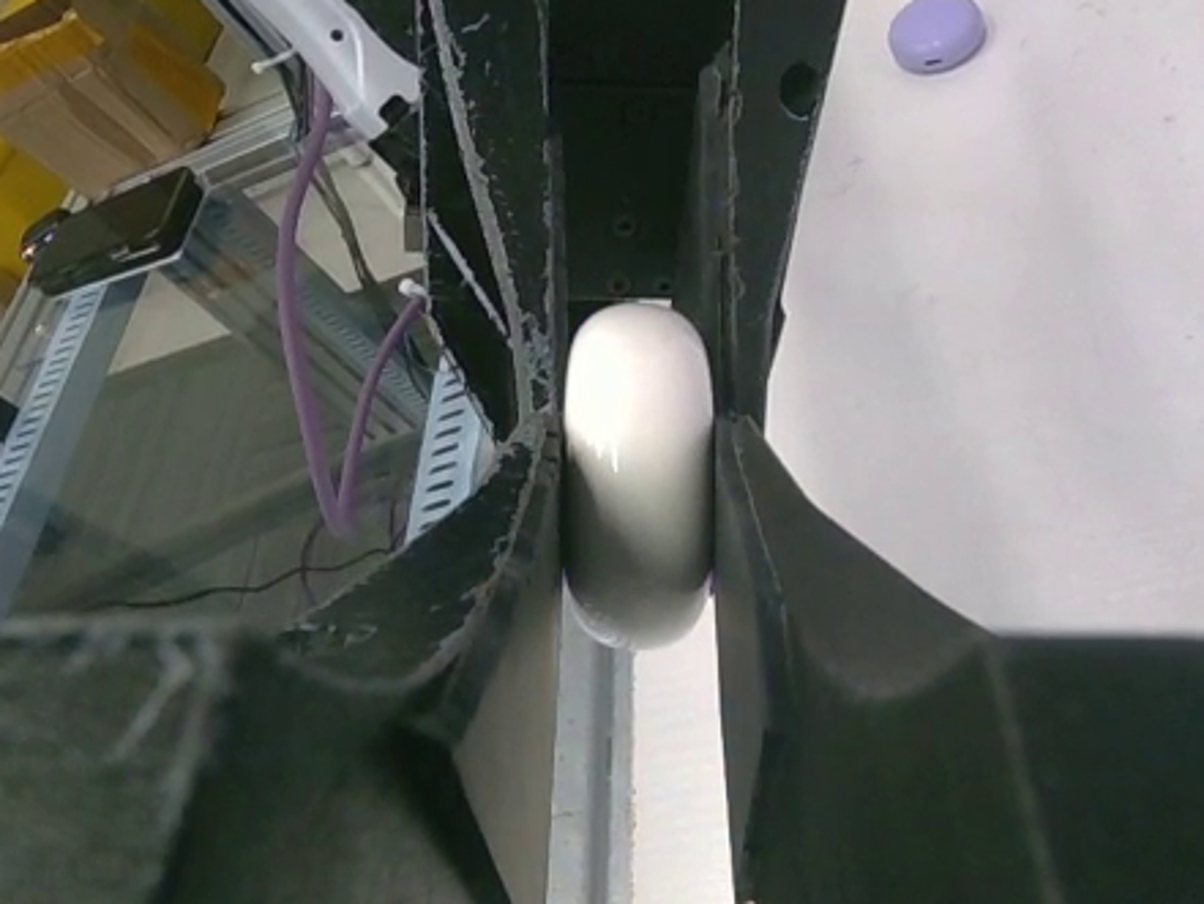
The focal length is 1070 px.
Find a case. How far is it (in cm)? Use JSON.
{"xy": [640, 468], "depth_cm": 13.1}
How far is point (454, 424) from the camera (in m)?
0.560
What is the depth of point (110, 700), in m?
0.033
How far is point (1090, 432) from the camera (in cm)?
40.1
